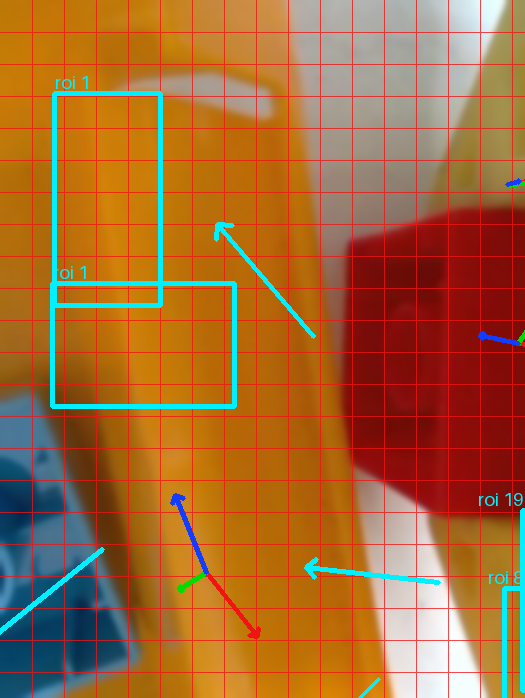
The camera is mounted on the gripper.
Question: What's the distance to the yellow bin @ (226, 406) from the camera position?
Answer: 6.2 cm

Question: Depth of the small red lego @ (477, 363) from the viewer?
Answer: 7.3 cm

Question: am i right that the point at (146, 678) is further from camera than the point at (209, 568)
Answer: yes

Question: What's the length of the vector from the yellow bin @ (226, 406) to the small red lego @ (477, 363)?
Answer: 2.6 cm

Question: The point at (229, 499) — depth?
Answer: 6.1 cm

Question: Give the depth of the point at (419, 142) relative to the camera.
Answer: 10.6 cm

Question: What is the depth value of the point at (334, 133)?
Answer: 10.3 cm

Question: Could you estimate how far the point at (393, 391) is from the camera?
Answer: 8.5 cm

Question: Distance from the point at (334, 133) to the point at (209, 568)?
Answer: 6.6 cm

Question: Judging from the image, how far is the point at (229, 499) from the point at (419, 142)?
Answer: 6.6 cm

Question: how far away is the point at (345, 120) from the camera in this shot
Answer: 10.3 cm

